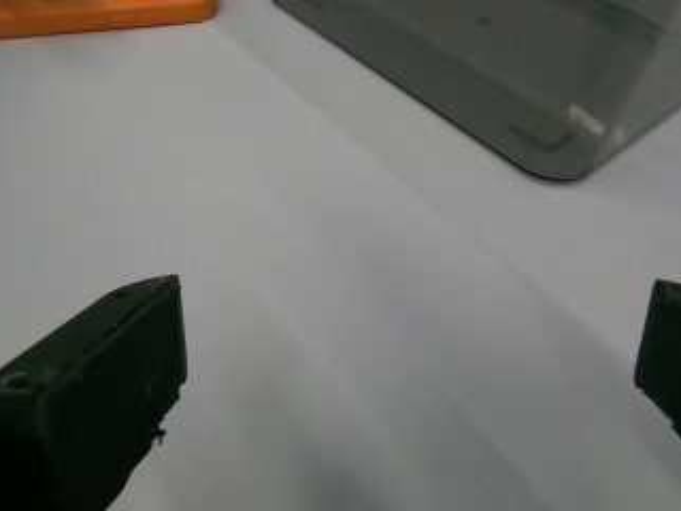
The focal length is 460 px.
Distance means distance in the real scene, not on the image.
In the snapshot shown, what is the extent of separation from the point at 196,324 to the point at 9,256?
8.0cm

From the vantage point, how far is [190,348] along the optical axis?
14.8 cm

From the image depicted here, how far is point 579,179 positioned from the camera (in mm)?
186

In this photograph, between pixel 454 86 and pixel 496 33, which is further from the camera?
pixel 496 33

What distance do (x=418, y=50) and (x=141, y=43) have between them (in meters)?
0.15

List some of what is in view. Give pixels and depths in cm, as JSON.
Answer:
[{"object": "box", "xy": [552, 73], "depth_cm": 22.9}]

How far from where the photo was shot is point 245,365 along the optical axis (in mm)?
144

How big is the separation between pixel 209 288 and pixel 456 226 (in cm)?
9.2

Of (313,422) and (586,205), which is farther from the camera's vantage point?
(586,205)

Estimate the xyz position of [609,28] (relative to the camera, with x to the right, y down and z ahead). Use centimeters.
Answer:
(15.3, -12.9, 25.4)

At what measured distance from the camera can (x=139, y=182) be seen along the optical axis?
194 mm

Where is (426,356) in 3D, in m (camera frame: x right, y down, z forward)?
(0.027, 0.032, 0.143)

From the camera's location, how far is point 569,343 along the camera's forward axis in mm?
144

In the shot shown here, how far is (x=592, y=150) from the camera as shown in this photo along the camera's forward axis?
7.53 inches

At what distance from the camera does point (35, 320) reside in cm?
15.7

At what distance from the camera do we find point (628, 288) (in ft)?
0.51

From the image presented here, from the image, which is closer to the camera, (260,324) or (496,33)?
(260,324)

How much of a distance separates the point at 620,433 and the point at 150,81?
0.817 ft
